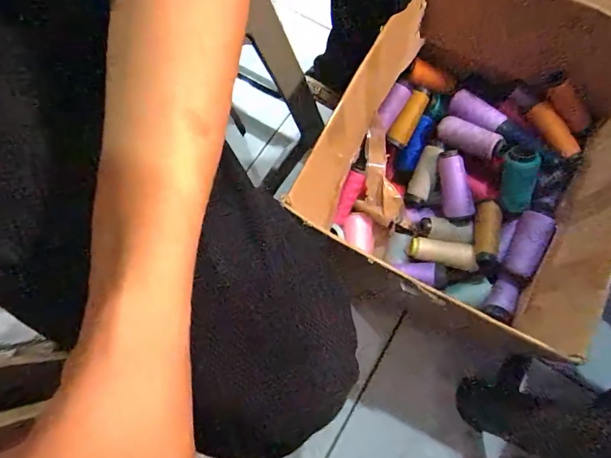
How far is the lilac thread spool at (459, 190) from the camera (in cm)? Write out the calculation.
Edge pixels: (448, 150), (461, 222)
Physical size ≈ 12.5 cm
Size in pixels = √((461 − 448)² + (222 − 150)²) = 73 px
Focal length ≈ 410 px
Distance from the camera = focal length × physical size ÷ size in pixels = 410 × 12.5 ÷ 73 = 70.2 cm
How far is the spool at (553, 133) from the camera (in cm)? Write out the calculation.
Edge pixels: (533, 105), (576, 155)
Physical size ≈ 10.5 cm
Size in pixels = √((576 − 533)² + (155 − 105)²) = 66 px
Distance from the camera = focal length × physical size ÷ size in pixels = 410 × 10.5 ÷ 66 = 65.2 cm
